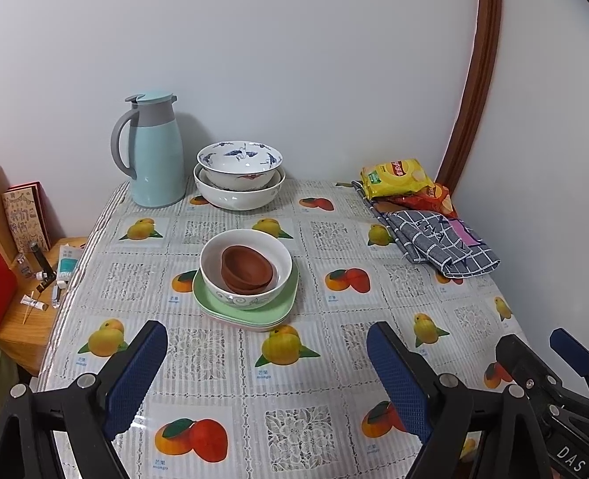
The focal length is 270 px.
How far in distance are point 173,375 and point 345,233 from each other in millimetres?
415

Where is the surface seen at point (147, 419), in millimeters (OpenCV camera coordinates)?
(-162, 204, 224)

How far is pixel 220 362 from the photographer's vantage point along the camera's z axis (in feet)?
1.001

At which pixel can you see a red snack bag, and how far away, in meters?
(437, 197), 0.651 meters

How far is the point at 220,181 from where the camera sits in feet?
1.651

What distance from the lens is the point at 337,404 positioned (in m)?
0.287

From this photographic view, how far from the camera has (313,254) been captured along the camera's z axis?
49.0cm

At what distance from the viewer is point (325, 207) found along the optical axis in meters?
0.624

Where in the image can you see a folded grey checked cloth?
[439, 244]

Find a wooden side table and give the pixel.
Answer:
(28, 332)

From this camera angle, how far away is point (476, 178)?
0.702 m

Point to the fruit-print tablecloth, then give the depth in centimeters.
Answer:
(284,385), 29.9 centimeters

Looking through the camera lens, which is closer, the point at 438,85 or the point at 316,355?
the point at 316,355

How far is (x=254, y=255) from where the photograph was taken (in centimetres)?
37.9

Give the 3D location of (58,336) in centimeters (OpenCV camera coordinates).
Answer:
(-33.3, 13.7, 25.9)

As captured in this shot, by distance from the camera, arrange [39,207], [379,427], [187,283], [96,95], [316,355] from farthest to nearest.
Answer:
[39,207] > [96,95] > [187,283] > [316,355] > [379,427]

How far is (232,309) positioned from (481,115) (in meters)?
0.876

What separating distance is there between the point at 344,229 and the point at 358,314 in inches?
8.14

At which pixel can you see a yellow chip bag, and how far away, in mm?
[395, 176], 640 mm

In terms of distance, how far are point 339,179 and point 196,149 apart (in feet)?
1.305

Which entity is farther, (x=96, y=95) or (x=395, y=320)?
(x=96, y=95)

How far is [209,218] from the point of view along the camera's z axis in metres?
0.520

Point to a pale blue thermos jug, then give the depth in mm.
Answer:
(152, 150), 449 mm
